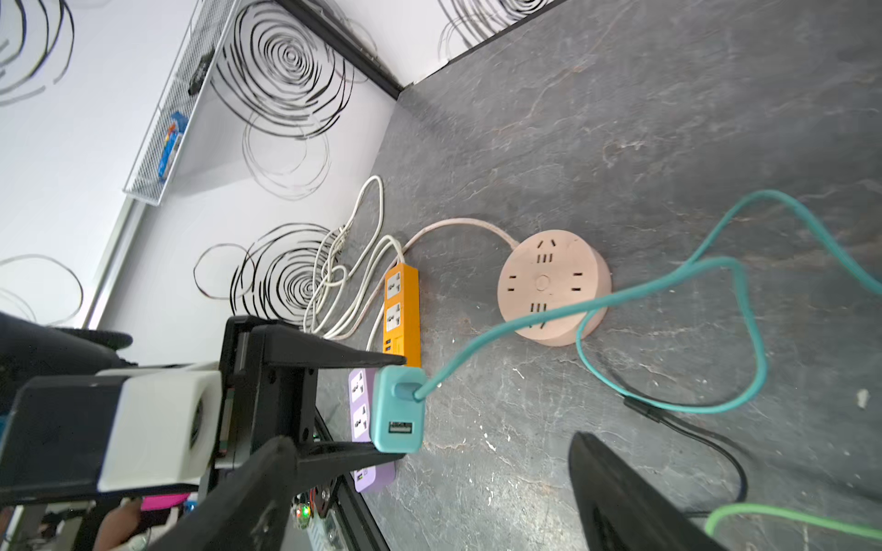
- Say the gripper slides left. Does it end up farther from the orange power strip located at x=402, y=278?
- no
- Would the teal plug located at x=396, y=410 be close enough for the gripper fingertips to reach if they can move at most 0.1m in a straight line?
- yes
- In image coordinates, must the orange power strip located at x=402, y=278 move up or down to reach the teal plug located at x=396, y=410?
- down
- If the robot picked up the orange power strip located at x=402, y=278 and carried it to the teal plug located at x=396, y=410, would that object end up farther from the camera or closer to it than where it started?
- closer
